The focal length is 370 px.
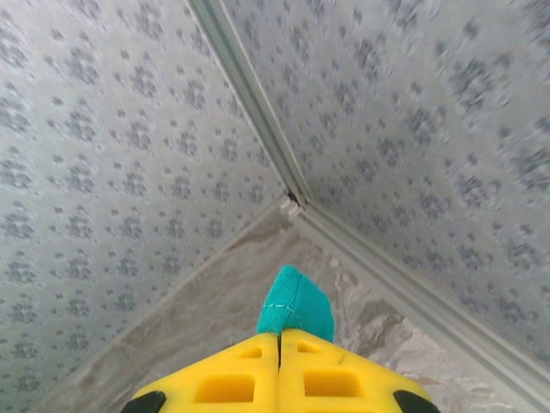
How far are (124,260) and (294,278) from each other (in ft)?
2.172

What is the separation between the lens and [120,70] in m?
0.547

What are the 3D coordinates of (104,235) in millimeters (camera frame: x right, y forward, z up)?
(-302, 651, -51)

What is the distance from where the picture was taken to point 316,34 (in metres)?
0.415

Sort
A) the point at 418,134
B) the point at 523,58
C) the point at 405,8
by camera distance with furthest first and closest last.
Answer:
the point at 418,134 > the point at 405,8 > the point at 523,58

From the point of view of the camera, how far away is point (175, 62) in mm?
585

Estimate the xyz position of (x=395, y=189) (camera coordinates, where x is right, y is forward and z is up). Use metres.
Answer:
(0.167, 0.514, 0.023)

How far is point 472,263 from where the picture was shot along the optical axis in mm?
474

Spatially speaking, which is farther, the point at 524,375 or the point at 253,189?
the point at 253,189

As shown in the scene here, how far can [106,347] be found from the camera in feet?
2.393

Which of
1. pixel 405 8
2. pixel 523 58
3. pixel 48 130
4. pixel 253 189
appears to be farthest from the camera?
pixel 253 189

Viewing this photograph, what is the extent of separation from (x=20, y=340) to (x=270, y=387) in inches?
30.33

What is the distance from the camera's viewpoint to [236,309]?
67.4 centimetres

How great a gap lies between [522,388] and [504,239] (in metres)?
0.213

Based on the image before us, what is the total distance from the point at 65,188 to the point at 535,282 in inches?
25.53

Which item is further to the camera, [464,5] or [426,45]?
[426,45]

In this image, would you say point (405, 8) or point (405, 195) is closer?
point (405, 8)

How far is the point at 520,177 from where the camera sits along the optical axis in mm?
317

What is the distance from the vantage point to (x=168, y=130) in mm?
630

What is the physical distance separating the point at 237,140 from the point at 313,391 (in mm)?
666

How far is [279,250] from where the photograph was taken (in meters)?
0.722

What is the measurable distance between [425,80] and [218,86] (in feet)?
1.313

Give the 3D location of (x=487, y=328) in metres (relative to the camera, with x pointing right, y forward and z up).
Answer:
(0.306, 0.527, -0.176)
